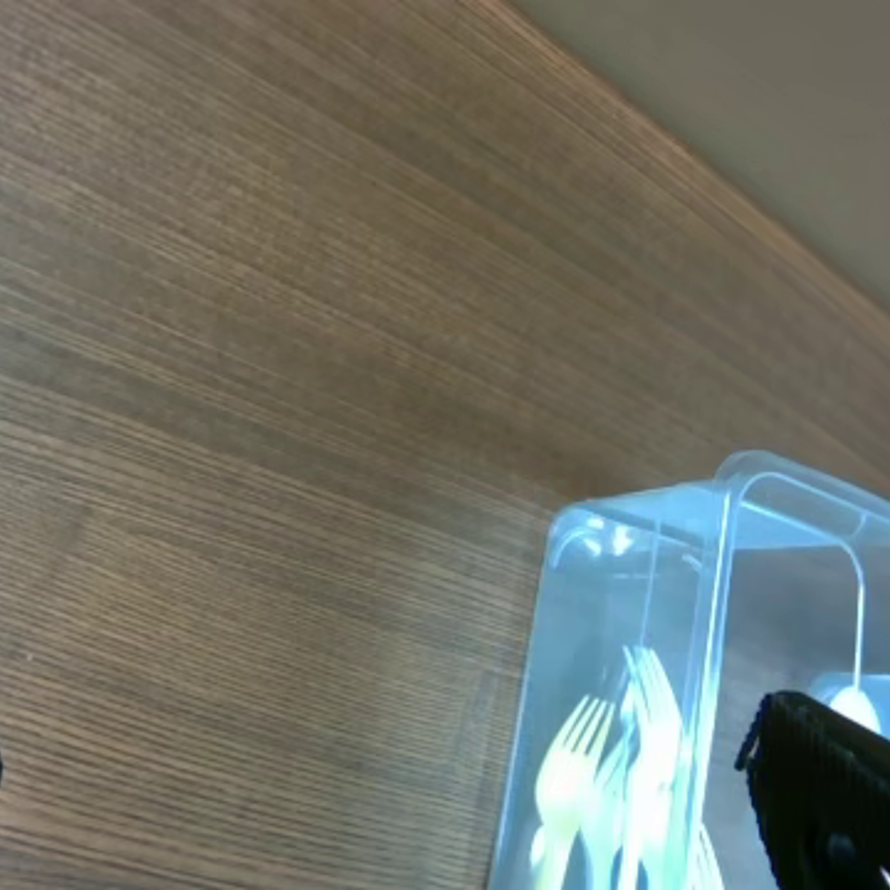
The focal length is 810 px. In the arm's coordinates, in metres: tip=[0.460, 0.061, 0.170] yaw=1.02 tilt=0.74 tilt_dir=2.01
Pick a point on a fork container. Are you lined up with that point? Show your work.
Fork container: pixel (757, 572)
Spot straight below the gripper: (113, 625)
Offset right in the picture ~ 0.306 m
Offset up in the picture ~ 0.017 m
Picture right, in the arm's axes = (cos(yaw), sin(yaw)) = (cos(1.02), sin(1.02)) = (0.523, 0.852)
Picture up, in the arm's axes = (-sin(yaw), cos(yaw)) = (-0.852, 0.523)
Move = offset right * picture right + offset up * picture up = 0.306 * (0.523, 0.852) + 0.017 * (-0.852, 0.523) = (0.146, 0.270) m
Target = tip + move = (0.460, 0.061) + (0.146, 0.270) = (0.606, 0.331) m
Distance to move = sqrt(0.146**2 + 0.270**2) = 0.307 m
Lined up (within 0.02 m)? 0.307 >= 0.02, so no
